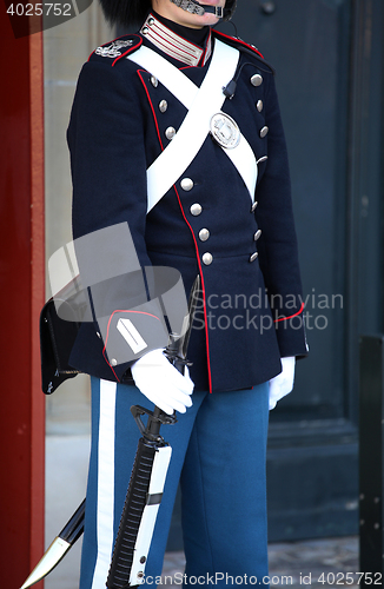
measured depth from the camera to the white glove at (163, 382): 1.91 metres.
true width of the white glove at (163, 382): 0.09 metres.
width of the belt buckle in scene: 0.05 metres.
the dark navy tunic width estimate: 0.44 metres.
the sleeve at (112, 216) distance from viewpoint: 1.97 metres.
